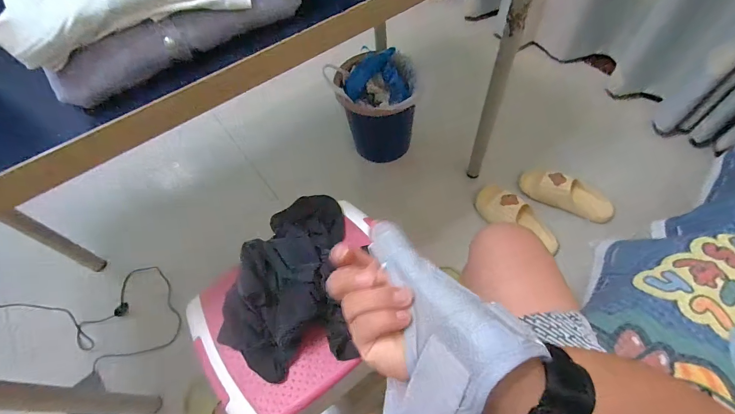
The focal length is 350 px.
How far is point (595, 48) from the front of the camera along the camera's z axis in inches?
50.75

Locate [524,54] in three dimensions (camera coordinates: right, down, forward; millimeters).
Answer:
(679, -657, 1475)

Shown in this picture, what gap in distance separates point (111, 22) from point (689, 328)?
0.74m

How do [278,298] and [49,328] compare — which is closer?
[278,298]

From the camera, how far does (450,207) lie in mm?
1373

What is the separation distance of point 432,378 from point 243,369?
0.31 meters

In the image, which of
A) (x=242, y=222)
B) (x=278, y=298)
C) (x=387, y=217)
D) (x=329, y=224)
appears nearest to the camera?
(x=278, y=298)

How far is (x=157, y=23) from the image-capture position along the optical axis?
1.027 ft

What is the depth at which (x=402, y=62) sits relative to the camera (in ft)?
3.47

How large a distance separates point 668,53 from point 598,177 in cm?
50.0

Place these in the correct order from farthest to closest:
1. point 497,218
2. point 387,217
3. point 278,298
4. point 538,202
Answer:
point 387,217
point 538,202
point 497,218
point 278,298

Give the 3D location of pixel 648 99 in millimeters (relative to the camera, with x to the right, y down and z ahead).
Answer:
(998, -380, 1201)

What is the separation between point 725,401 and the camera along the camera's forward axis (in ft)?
1.35

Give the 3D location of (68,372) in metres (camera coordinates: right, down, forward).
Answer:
(-0.973, 0.540, 1.155)

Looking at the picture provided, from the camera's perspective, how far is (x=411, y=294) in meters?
0.25

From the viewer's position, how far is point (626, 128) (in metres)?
1.30

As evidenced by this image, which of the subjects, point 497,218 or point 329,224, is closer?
point 329,224

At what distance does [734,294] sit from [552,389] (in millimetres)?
447

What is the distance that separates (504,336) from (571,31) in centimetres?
151.8

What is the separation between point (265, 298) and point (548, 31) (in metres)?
1.51

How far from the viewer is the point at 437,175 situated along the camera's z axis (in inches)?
54.15

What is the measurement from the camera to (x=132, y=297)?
3.353ft

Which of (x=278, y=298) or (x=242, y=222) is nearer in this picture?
(x=278, y=298)
